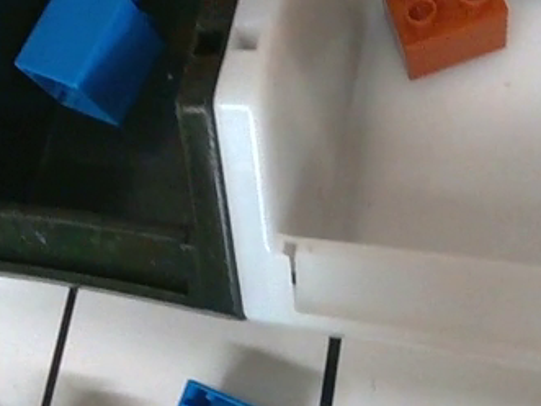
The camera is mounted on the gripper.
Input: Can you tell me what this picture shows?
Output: It shows a blue block in a dark bin, an orange brick in a white bin next to it, and part of another blue piece on the pale tiles below.
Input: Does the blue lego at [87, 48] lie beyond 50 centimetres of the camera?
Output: no
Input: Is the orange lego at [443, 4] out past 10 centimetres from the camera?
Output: yes
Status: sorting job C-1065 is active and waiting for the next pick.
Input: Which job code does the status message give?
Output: The status message gives job code C-1065.
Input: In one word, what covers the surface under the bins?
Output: Tiles
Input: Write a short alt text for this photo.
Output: A dark bin and a white bin sit side by side on a tiled surface, with toy bricks in and near them.
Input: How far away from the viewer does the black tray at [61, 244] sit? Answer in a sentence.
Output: The depth is 19.6 centimetres.
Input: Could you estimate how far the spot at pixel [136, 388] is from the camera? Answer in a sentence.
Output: I'd estimate 21.3 centimetres.
